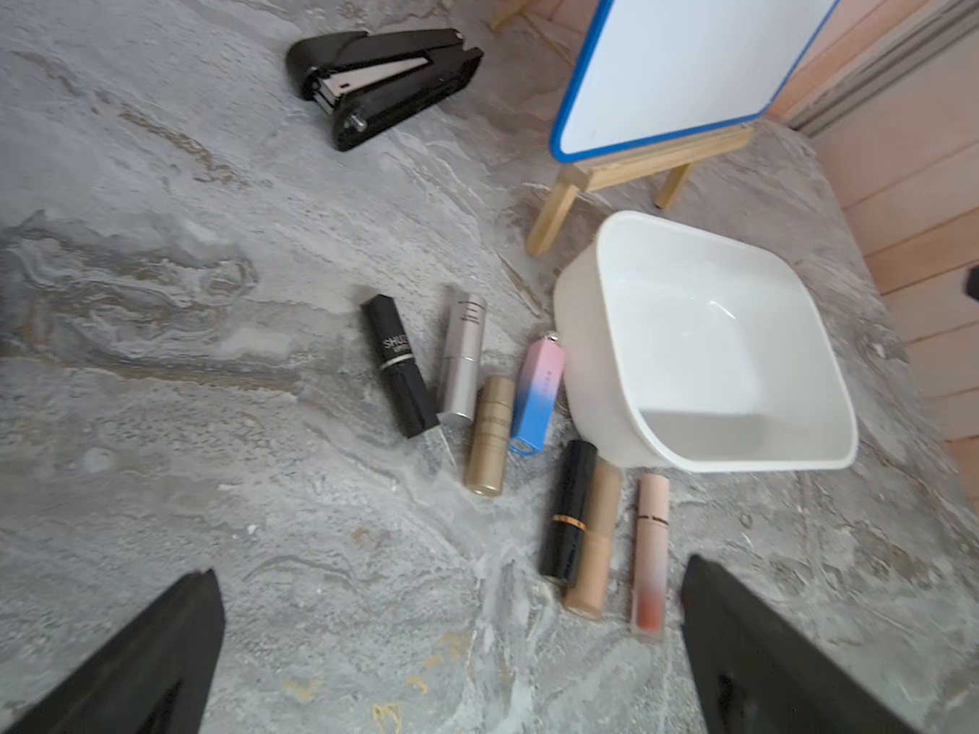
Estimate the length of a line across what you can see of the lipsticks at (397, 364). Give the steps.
Actual span: about 7.4 cm
Edge pixels: (371, 298), (424, 432)
Span in the image = sqrt((424 - 371)^2 + (432 - 298)^2) = 144 px
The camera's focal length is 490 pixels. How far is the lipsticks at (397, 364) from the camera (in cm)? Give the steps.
Distance = focal length * actual span / span in the image = 490 * 7.4 / 144 = 25.2 cm
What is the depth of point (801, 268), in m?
0.556
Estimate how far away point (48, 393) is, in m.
0.203
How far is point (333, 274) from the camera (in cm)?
28.4
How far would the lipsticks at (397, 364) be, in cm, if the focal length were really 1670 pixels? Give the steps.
Distance = focal length * actual span / span in the image = 1670 * 7.4 / 144 = 85.8 cm
